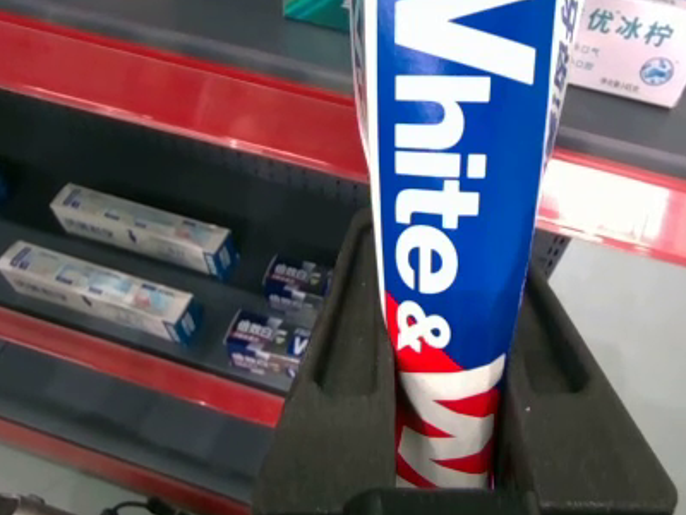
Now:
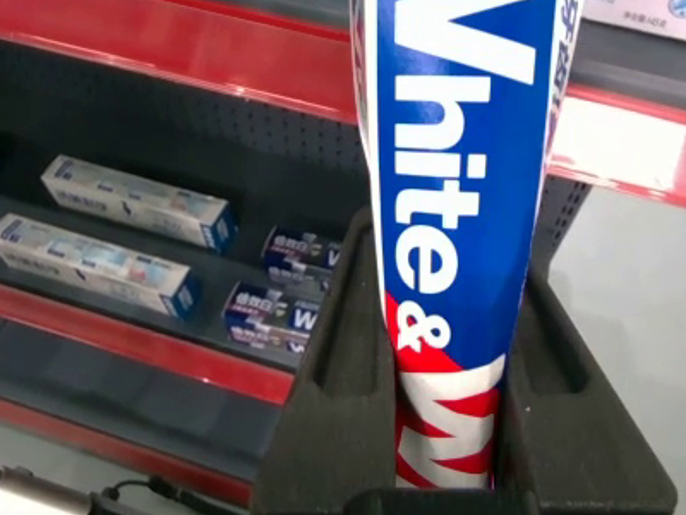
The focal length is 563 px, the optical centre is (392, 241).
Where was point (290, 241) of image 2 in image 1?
[290, 269]
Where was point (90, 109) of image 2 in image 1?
[97, 137]
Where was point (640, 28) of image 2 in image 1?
[615, 92]
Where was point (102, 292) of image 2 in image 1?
[107, 318]
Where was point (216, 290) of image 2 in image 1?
[218, 317]
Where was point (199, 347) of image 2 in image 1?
[200, 372]
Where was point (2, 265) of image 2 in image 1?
[10, 290]
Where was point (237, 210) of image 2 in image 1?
[239, 239]
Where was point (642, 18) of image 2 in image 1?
[617, 83]
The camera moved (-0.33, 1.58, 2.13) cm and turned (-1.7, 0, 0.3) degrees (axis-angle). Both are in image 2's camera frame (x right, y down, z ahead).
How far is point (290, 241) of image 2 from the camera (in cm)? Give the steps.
Same point in image 1: (290, 269)
Lens distortion: small
Corrected for the turn = (290, 269) rotated by (1.7, 0, -0.3) degrees = (290, 253)
Parallax in y = 253 - 241 = 12 px
Pixels from centre = 253 - 241 = 12 px
Depth = (focal length · move down - pixels from centre · move ahead) / parallax = (563 · 1.58 - 12 · 2.13) / 12 = (889.54 - 25.56) / 12 = 863.98 / 12 = 72.0 cm
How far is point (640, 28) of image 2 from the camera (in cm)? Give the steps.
Same point in image 1: (615, 92)
Lens distortion: small
Corrected for the turn = (615, 92) rotated by (1.7, 0, -0.3) degrees = (616, 73)
Parallax in y = 73 - 28 = 45 px
Pixels from centre = 73 - 241 = -168 px
Depth = (focal length · move down - pixels from centre · move ahead) / parallax = (563 · 1.58 - (-168) · 2.13) / 45 = (889.54 - (-357.84)) / 45 = 1247.38 / 45 = 27.7 cm
